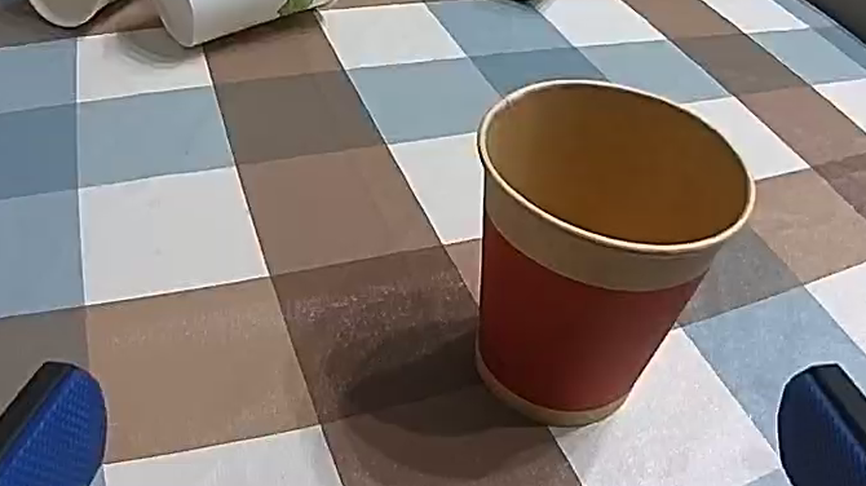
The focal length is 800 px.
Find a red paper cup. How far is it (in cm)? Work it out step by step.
Pixel: (617, 194)
Edge pixels: (615, 410), (617, 87)
Size in the image = √((617 - 615)² + (410 - 87)²) = 323 px
Actual size ≈ 9.4 cm
Distance = focal length · actual size / size in the image = 800 · 9.4 / 323 = 23.3 cm
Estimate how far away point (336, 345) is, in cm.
24.0
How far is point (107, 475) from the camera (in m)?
0.19
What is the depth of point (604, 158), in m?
0.23
